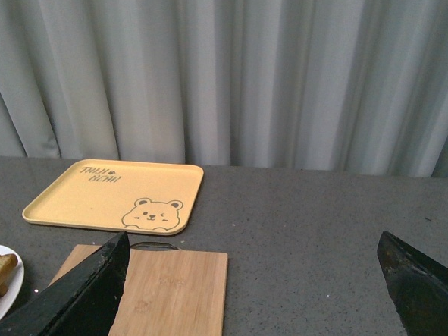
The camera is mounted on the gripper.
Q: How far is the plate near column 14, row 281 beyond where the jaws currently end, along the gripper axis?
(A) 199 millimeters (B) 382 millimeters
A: A
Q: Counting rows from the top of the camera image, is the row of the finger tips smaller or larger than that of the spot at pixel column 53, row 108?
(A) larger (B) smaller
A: A
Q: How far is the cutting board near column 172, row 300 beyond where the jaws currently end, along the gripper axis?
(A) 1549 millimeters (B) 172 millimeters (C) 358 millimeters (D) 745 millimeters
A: B
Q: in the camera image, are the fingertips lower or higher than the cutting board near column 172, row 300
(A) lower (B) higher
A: B
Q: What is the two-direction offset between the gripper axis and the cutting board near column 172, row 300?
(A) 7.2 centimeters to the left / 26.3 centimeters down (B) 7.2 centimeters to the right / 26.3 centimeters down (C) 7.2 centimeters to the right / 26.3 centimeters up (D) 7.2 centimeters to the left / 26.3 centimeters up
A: A
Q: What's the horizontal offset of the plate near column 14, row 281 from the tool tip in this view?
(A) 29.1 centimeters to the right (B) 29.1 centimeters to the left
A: B
